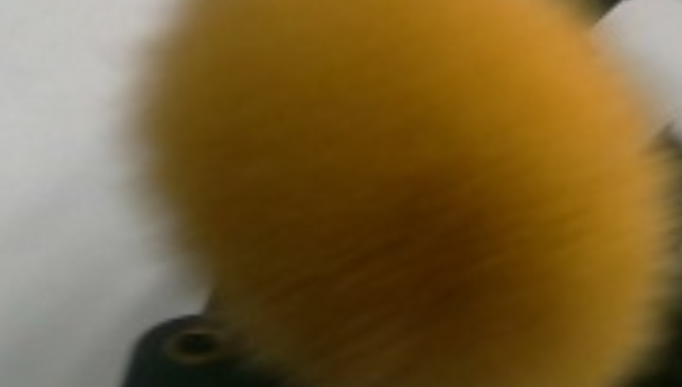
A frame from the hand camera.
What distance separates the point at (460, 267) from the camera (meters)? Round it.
0.07 meters.
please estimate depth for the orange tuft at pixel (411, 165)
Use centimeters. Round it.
8 centimeters.
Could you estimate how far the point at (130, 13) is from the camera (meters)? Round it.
0.28 meters.
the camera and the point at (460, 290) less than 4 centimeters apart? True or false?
False.
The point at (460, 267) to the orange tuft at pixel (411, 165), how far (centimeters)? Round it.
1 centimeter.
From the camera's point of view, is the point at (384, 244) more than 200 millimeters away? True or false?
False.
